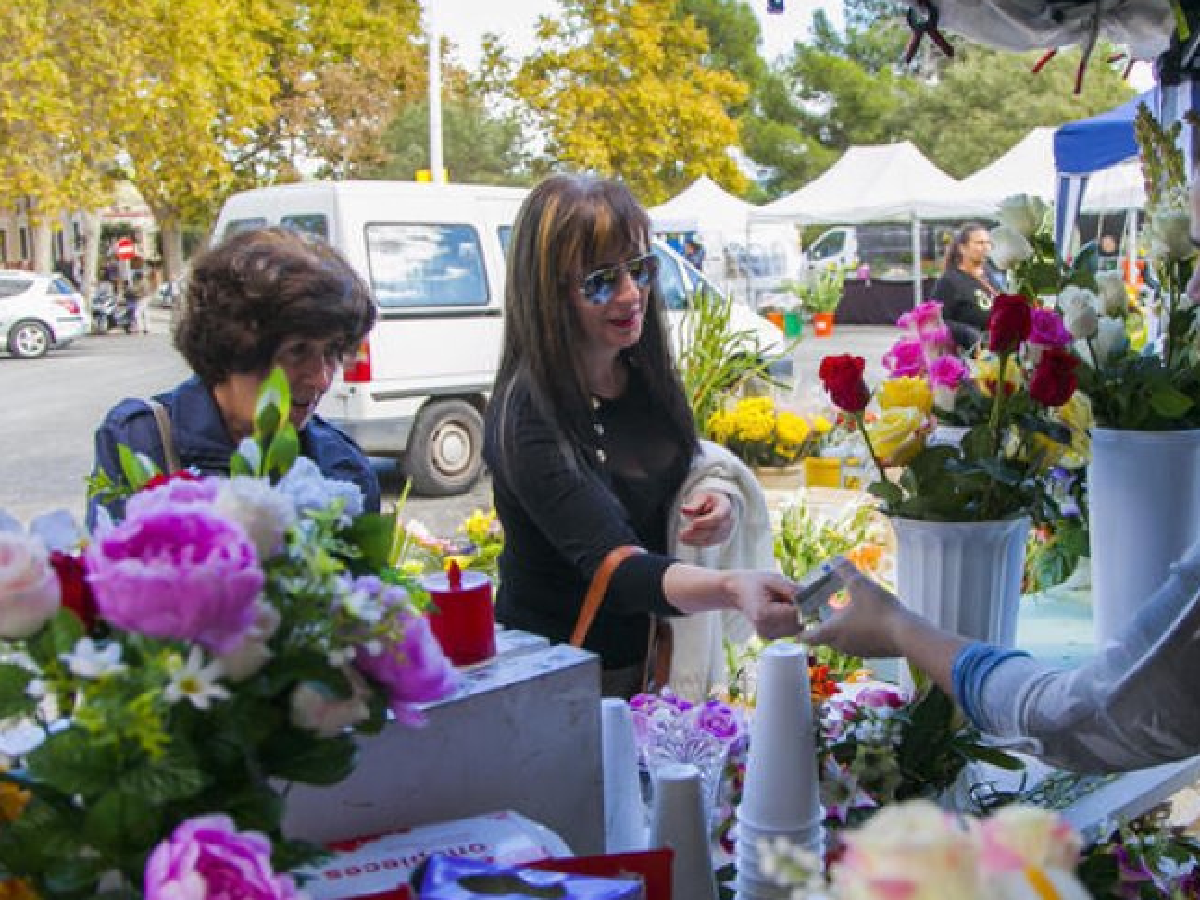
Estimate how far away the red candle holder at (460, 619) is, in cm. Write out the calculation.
Edge pixels: (454, 558), (462, 668)
Physical size ≈ 10.8 cm
Size in the image = √((462 - 454)² + (668 - 558)²) = 110 px
Focal length ≈ 1330 px
Distance = focal length × physical size / size in the image = 1330 × 10.8 / 110 = 130.6 cm
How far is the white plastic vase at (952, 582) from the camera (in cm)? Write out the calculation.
Edge pixels: (892, 579), (1023, 578)
Physical size ≈ 17.8 cm
Size in the image = √((1023 - 892)² + (579 - 578)²) = 131 px
Distance = focal length × physical size / size in the image = 1330 × 17.8 / 131 = 180.7 cm
